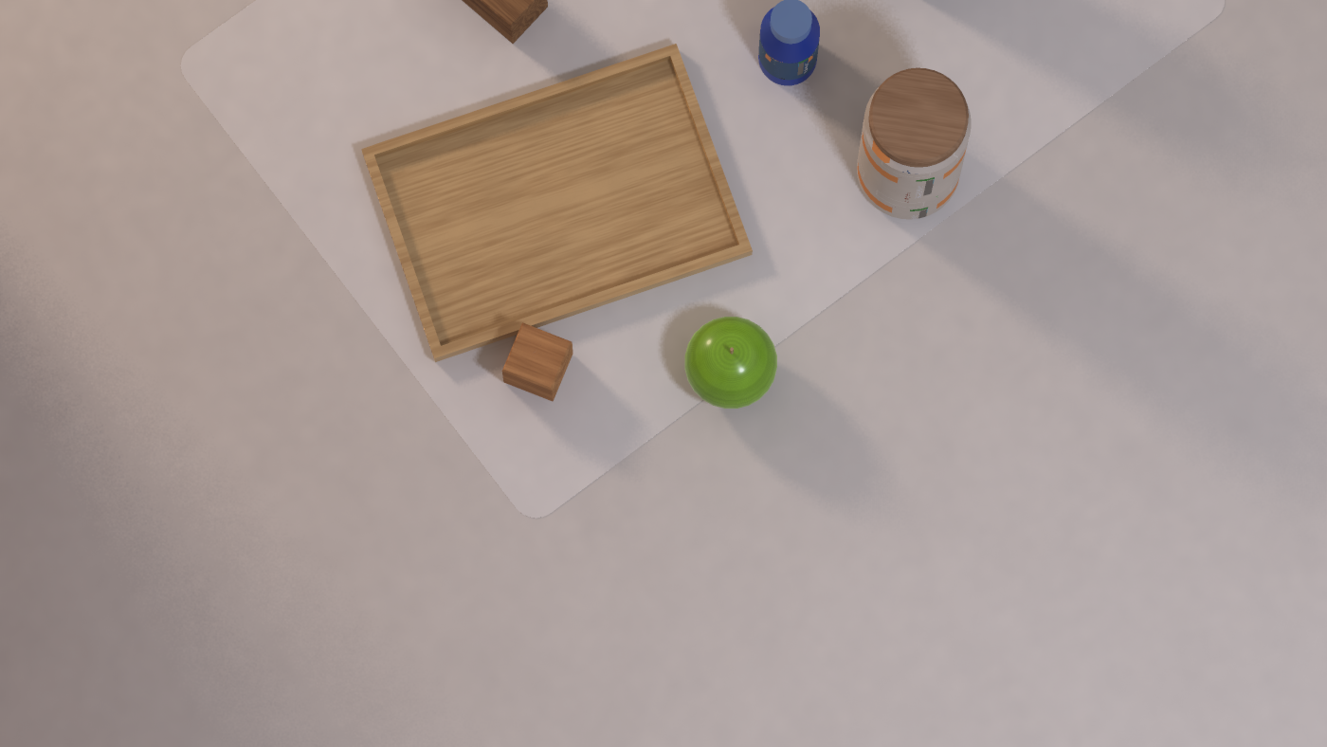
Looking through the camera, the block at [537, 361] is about 3.22 metres away.
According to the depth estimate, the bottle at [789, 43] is 3.23 metres from the camera.
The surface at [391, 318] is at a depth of 3.27 metres.
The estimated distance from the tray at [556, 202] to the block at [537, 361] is 0.13 metres.
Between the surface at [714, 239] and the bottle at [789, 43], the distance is 0.16 metres.
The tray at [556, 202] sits 3.29 metres from the camera.
